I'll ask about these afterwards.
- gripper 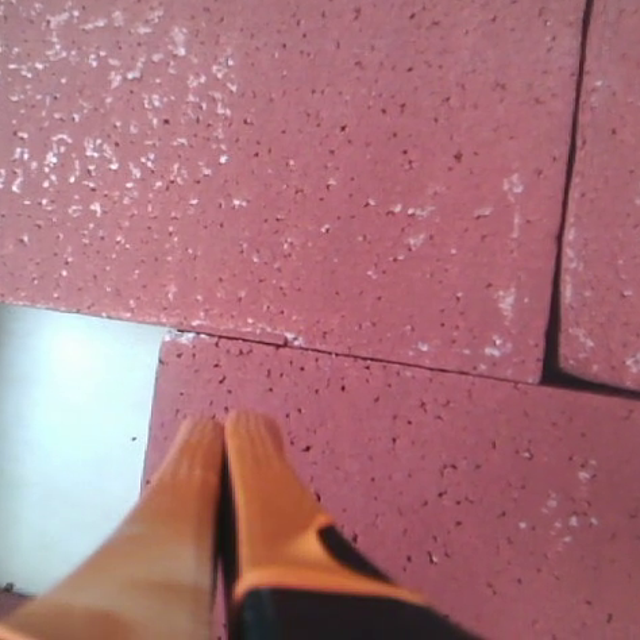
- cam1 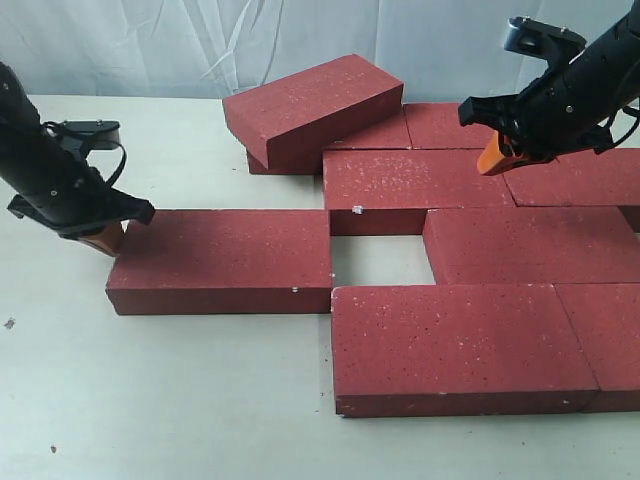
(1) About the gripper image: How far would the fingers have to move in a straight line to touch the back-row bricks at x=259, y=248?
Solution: 96 mm.
